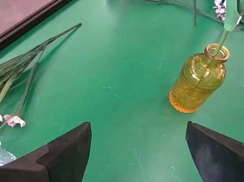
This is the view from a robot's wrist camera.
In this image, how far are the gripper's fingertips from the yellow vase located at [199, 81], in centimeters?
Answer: 18.6 cm
